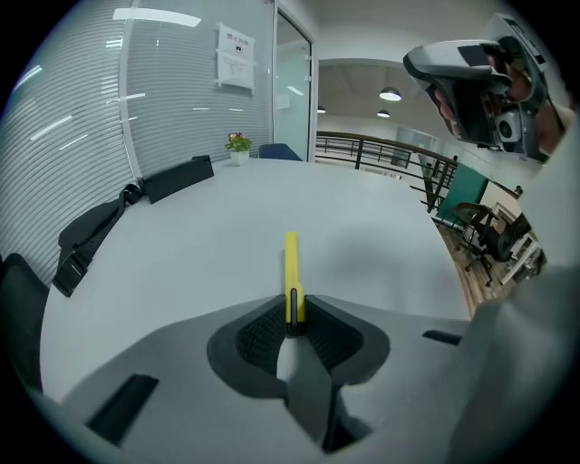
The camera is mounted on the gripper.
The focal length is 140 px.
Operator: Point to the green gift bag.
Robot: can't see any green gift bag
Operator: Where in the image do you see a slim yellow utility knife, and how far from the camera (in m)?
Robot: (x=291, y=267), 0.13 m
